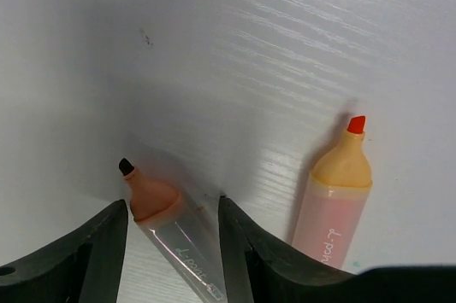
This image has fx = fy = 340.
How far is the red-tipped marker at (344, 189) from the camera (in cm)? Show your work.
Real size ≈ 2.4 cm
Opposite edges: (308, 176), (367, 198)
Apparent size = sqrt((367 - 308)^2 + (198 - 176)^2) = 63 px
Distance = focal length * real size / apparent size = 340 * 2.4 / 63 = 13.0 cm
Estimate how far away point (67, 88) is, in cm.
12.9
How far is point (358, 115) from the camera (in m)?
0.125
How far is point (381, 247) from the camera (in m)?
0.155
